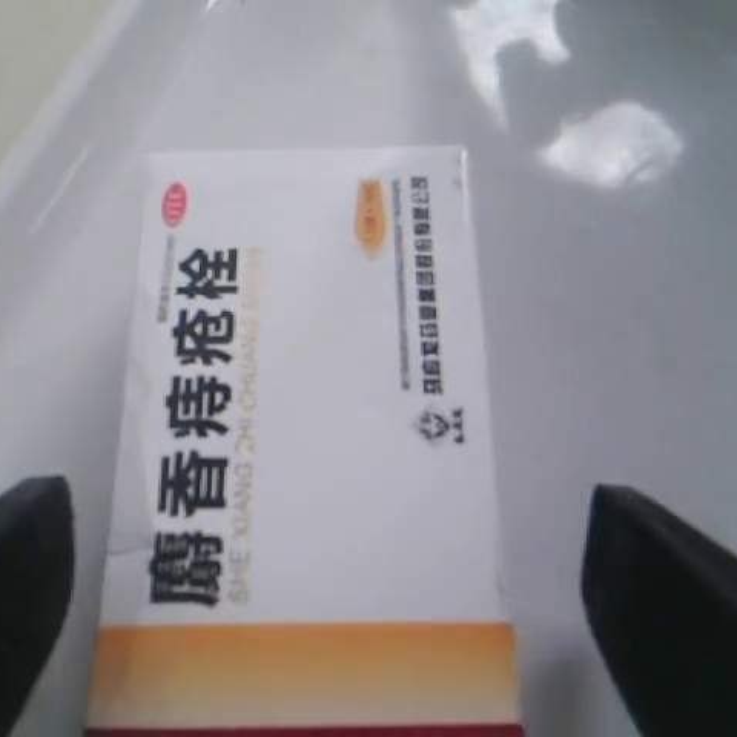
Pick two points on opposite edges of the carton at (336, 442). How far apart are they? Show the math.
Actual span ~ 5.7 cm
Edge pixels: (122, 442), (492, 442)
Apparent span = 492 - 122 = 370 px
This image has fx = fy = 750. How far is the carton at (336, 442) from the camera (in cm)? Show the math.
Depth = focal length * actual span / apparent span = 750 * 5.7 / 370 = 11.6 cm
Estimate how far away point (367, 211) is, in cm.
13.5
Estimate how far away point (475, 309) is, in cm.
12.7
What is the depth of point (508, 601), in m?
0.107
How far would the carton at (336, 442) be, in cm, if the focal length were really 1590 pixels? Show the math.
Depth = focal length * actual span / apparent span = 1590 * 5.7 / 370 = 24.5 cm
